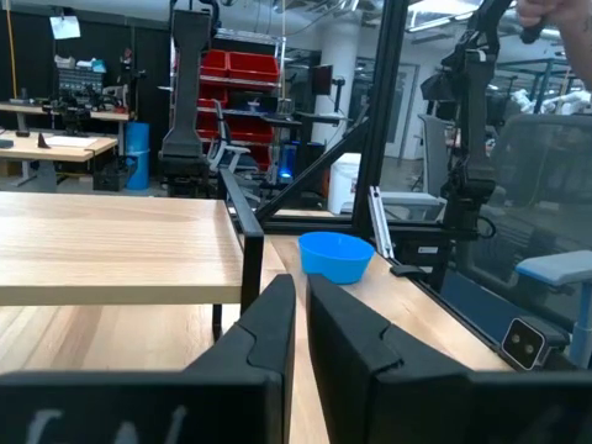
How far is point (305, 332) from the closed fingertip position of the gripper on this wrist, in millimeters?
369

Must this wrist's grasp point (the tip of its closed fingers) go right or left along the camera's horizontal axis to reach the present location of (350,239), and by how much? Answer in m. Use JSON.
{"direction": "right", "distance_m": 0.095}

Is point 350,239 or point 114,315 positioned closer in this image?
point 114,315

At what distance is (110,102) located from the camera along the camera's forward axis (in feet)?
12.59

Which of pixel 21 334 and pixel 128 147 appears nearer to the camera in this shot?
pixel 21 334

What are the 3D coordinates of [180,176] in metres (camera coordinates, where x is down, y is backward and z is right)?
(-0.083, -0.720, -0.213)

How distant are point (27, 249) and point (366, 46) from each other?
4383mm

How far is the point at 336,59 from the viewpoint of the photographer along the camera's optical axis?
4215 millimetres

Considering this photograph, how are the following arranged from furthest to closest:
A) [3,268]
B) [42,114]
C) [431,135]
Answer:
[42,114] → [431,135] → [3,268]

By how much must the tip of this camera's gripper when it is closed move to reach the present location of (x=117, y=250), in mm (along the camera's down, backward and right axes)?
(-1, -146, -120)

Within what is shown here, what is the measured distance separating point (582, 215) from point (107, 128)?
366.1cm

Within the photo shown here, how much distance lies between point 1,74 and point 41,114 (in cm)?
63.6

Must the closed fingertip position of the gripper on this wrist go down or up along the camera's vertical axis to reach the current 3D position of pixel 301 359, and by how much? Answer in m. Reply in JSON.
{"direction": "down", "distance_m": 0.122}

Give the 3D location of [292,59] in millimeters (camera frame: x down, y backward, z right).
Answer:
(-1738, -4296, -43)

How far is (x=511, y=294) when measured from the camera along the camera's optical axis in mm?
1401

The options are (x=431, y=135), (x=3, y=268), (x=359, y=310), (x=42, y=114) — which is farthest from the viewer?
(x=42, y=114)

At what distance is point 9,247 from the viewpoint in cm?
24.0

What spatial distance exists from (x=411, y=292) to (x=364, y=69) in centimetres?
394.6

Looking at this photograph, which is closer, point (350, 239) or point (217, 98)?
point (350, 239)

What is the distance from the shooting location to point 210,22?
72.6cm

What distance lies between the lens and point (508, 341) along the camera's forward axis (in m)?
0.45

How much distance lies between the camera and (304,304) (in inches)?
20.98

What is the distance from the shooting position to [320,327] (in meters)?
0.09

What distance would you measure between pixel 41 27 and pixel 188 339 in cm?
434.7

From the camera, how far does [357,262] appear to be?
595mm

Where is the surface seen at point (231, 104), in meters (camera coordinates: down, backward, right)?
(-1.237, -4.163, -0.688)

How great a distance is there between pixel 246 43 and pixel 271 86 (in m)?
0.57
